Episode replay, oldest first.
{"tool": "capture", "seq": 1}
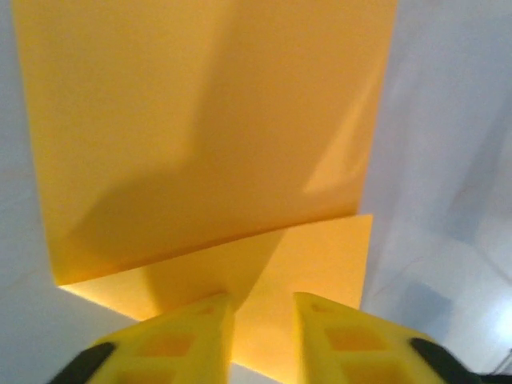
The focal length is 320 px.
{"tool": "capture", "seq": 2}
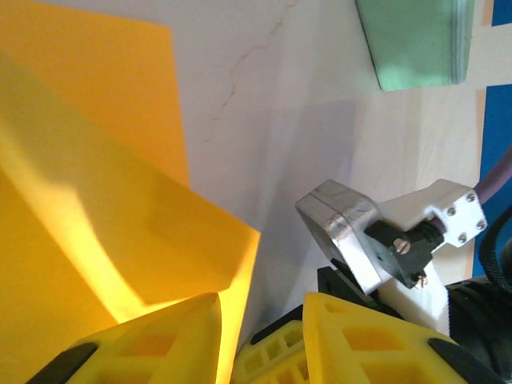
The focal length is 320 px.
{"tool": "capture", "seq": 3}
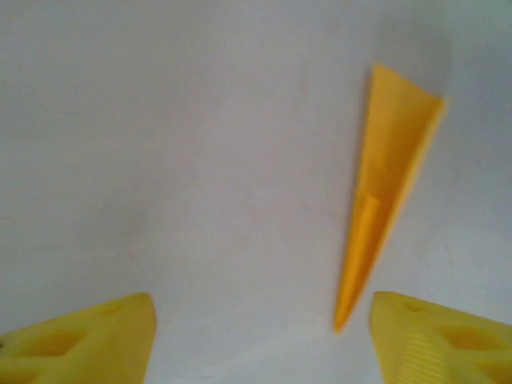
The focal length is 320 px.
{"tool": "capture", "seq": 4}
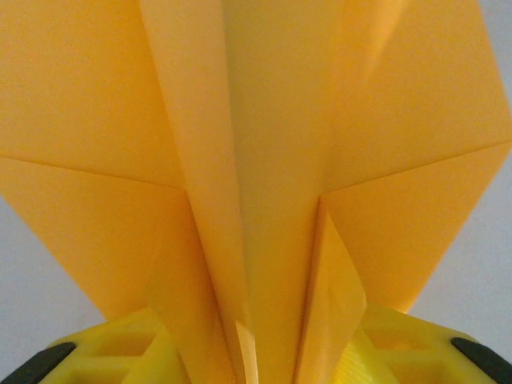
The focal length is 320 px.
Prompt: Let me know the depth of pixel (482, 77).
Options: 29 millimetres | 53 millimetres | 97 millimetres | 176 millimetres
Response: 97 millimetres

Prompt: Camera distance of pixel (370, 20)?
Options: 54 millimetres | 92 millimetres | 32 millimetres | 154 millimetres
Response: 92 millimetres

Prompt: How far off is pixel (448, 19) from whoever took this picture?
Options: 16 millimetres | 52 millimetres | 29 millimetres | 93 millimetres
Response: 93 millimetres

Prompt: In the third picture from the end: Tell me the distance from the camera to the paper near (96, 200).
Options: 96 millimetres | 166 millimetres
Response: 96 millimetres

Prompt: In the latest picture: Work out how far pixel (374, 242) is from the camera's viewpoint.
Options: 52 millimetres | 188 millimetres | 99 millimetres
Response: 99 millimetres

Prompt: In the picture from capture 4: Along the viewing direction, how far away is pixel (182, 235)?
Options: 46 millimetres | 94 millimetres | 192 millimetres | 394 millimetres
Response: 94 millimetres

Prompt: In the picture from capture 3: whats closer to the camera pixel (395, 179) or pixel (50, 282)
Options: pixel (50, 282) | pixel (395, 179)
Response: pixel (50, 282)

